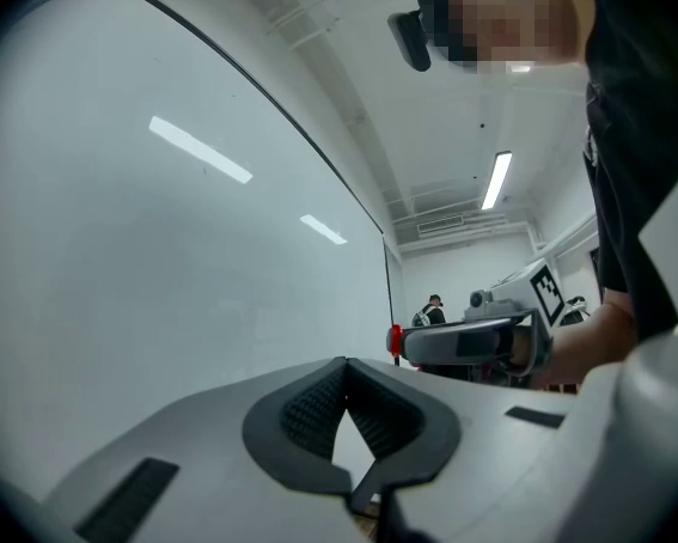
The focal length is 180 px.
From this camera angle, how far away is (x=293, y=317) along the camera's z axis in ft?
0.913

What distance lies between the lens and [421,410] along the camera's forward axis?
0.056 meters

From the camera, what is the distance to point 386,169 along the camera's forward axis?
2.663 metres

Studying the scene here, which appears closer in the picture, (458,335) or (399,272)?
(458,335)

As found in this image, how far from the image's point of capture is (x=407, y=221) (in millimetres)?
3733

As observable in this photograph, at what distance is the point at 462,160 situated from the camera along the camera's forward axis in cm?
222.7

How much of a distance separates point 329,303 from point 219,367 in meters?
0.244

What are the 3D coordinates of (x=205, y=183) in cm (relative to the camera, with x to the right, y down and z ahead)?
(-15.8, -10.2, 17.2)

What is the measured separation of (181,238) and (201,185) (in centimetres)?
6.9

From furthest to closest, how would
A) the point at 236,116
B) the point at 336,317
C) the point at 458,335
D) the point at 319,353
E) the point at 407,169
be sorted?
the point at 407,169, the point at 336,317, the point at 319,353, the point at 236,116, the point at 458,335

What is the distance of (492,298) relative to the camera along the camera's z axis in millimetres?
175

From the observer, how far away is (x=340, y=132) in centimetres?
172.8

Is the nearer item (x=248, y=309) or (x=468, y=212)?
(x=248, y=309)

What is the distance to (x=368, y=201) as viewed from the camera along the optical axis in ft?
7.533

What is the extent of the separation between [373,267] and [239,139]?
567 millimetres

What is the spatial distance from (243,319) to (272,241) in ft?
0.397

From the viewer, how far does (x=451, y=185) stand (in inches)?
109.58

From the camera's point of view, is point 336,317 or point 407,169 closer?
point 336,317

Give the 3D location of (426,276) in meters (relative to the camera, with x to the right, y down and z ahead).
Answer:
(1.950, 0.125, 3.777)

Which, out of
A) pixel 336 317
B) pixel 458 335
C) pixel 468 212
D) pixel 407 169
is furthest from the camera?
pixel 468 212

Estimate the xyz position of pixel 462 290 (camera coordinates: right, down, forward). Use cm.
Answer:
(259.7, 40.1, 334.1)

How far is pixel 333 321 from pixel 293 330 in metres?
0.122

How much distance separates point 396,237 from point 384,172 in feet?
5.338
